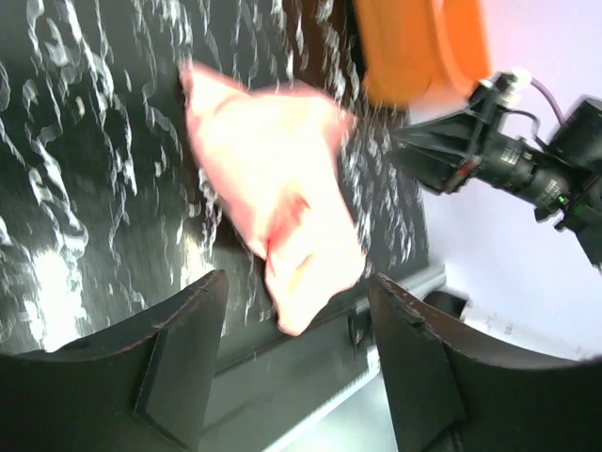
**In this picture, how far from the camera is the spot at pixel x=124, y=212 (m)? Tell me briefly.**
The camera is separated from the spot at pixel x=124, y=212 by 0.369 meters.

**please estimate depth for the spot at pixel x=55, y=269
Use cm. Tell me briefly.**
The spot at pixel x=55, y=269 appears at a camera distance of 32.1 centimeters.

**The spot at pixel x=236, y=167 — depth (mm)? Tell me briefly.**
The spot at pixel x=236, y=167 sits 398 millimeters from the camera.

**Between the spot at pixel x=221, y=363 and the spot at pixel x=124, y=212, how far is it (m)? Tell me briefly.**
Between the spot at pixel x=124, y=212 and the spot at pixel x=221, y=363, the distance is 0.206 meters.

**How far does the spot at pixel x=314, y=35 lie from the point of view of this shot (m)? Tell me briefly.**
Relative to the camera, the spot at pixel x=314, y=35 sits at a depth of 0.627 meters.

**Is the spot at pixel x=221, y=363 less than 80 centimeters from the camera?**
yes

